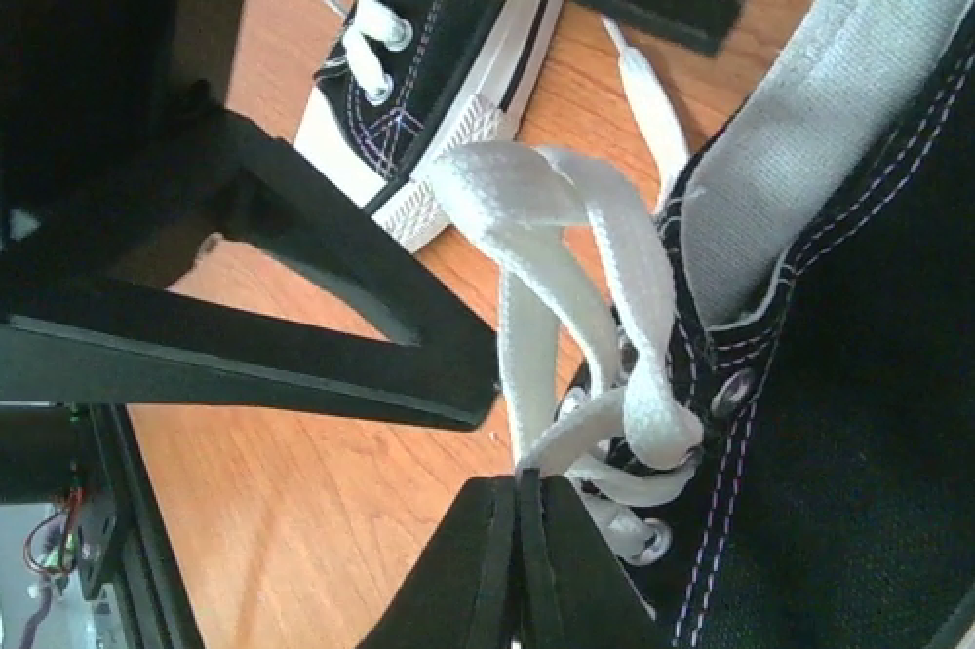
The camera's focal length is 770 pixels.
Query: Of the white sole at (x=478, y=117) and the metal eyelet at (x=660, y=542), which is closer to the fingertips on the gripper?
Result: The metal eyelet
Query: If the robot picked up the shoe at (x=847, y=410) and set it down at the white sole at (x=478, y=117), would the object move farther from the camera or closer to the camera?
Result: Farther
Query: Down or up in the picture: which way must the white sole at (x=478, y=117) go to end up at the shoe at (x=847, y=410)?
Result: Down
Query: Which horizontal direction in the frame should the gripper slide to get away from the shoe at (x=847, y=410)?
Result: Left
